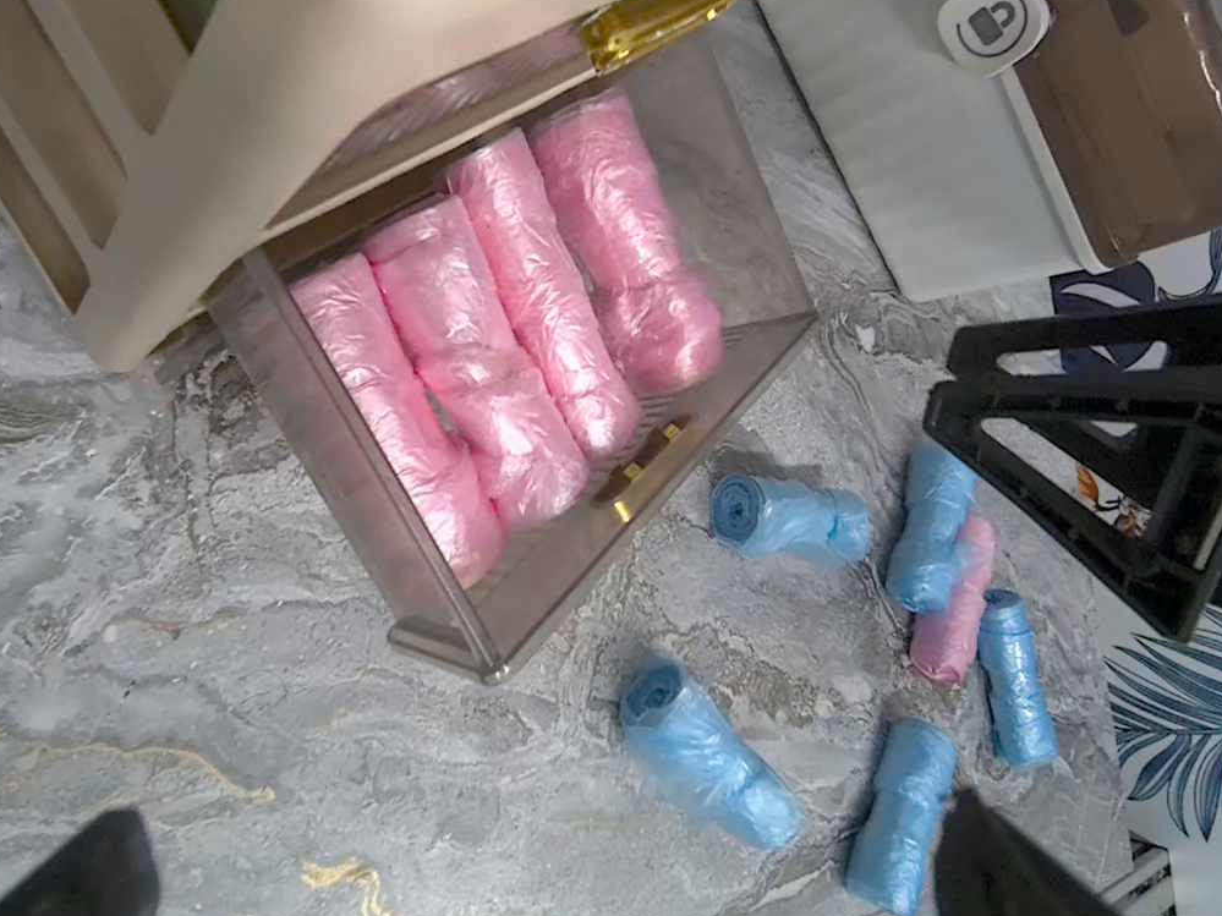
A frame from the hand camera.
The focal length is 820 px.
Sliding the blue roll at <688, 745> straight sideways in the image until it meets the pink roll at <338, 296>, which direction would it travel: left or right?
left

To push the pink roll at <338, 296> closer to the blue roll at <688, 745>, which way in the camera image should the gripper shove it, right or left?
right

A caption banner slides in from one edge of the photo. From which edge, top or bottom, must it come to cover the pink roll at <338, 296> before the blue roll at <688, 745>?
top

